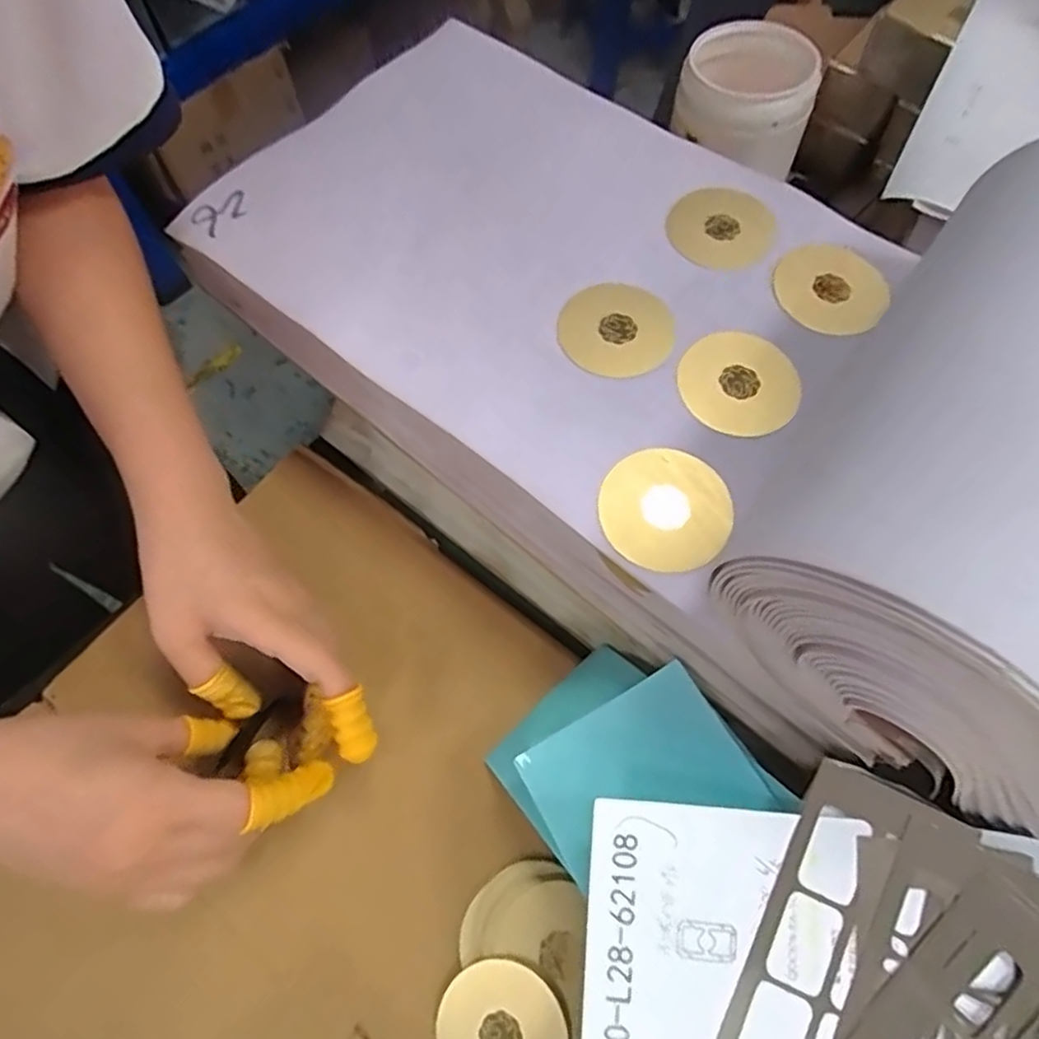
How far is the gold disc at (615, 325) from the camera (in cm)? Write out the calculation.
Edges: (556, 330), (674, 330)
True size ≈ 6.1 cm
Size in pixels = 674 − 556 = 118 px
Focal length ≈ 650 px
Distance from the camera = focal length × true size ÷ size in pixels = 650 × 6.1 ÷ 118 = 33.6 cm
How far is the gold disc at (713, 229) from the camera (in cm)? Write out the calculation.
Edges: (665, 229), (776, 229)
True size ≈ 6.2 cm
Size in pixels = 776 − 665 = 111 px
Distance from the camera = focal length × true size ÷ size in pixels = 650 × 6.2 ÷ 111 = 36.3 cm
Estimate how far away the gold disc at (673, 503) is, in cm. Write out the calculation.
Edges: (597, 510), (733, 510)
True size ≈ 6.3 cm
Size in pixels = 733 − 597 = 136 px
Distance from the camera = focal length × true size ÷ size in pixels = 650 × 6.3 ÷ 136 = 30.1 cm
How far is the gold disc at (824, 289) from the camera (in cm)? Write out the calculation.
Edges: (772, 289), (890, 289)
True size ≈ 6.3 cm
Size in pixels = 890 − 772 = 118 px
Distance from the camera = focal length × true size ÷ size in pixels = 650 × 6.3 ÷ 118 = 34.7 cm
